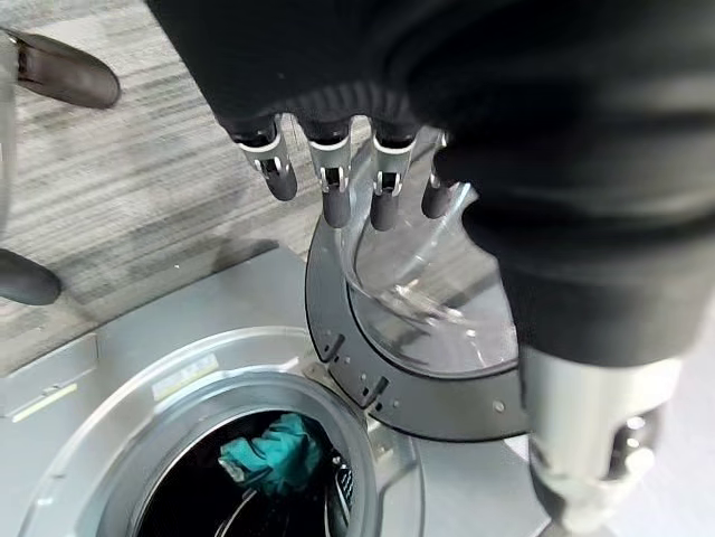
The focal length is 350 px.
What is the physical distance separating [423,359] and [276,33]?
12.90 inches

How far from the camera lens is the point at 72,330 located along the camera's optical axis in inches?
21.95

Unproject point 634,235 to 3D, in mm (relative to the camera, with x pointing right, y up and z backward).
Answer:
(35, 7, -46)

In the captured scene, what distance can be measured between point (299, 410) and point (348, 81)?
449 mm

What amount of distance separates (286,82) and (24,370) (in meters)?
0.68

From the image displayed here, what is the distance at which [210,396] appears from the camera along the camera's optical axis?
0.47 m

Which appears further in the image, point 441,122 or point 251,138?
point 251,138

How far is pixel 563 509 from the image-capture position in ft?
0.25

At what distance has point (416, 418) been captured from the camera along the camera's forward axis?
343mm

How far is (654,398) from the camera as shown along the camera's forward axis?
0.194 feet

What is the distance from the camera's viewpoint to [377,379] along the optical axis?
1.255 ft

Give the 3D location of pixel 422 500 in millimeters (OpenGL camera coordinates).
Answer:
(55, -202, -334)

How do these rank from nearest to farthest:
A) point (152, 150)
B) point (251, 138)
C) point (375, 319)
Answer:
1. point (251, 138)
2. point (375, 319)
3. point (152, 150)

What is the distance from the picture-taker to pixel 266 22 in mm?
61

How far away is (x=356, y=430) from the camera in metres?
0.39

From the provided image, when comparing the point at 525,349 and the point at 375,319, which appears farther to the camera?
the point at 375,319

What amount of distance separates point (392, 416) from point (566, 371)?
0.32 meters

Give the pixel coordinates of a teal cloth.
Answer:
[268,464]
